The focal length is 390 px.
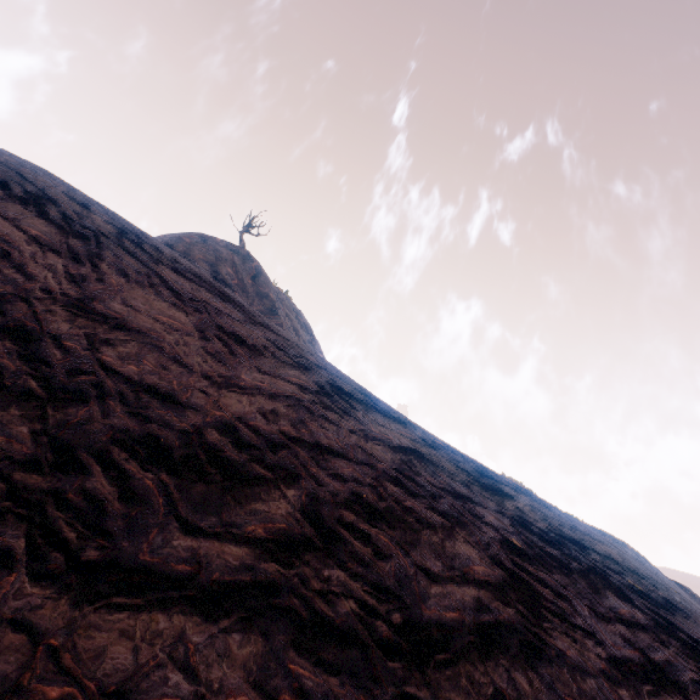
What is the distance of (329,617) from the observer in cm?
385

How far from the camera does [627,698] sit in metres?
4.48

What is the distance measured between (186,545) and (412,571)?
2.76 metres

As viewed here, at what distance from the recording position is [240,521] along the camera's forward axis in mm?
4562

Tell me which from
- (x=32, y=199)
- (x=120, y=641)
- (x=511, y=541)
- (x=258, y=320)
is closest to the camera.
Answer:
(x=120, y=641)

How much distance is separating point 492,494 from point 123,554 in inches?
293

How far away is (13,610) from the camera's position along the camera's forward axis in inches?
106

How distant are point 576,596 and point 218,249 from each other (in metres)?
23.7

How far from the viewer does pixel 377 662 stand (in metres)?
3.60

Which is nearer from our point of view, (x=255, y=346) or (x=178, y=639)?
(x=178, y=639)

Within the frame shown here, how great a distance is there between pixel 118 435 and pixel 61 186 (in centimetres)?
999

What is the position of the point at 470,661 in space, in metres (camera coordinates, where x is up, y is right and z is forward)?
(-3.20, 1.24, 4.05)

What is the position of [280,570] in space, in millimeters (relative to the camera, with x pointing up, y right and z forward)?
(-2326, -736, 4166)

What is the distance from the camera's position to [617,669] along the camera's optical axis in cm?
489

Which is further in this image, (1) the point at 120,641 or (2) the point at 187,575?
(2) the point at 187,575

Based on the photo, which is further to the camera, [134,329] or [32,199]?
[32,199]

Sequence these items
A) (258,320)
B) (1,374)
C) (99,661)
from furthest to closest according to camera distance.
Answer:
1. (258,320)
2. (1,374)
3. (99,661)

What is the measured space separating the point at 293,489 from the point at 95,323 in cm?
450

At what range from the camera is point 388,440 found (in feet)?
27.8

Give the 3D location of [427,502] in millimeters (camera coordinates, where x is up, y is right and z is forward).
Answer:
(-2623, 1331, 6743)

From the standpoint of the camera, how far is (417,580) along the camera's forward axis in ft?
15.9

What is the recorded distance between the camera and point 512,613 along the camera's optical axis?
5025mm

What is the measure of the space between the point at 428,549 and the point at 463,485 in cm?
300
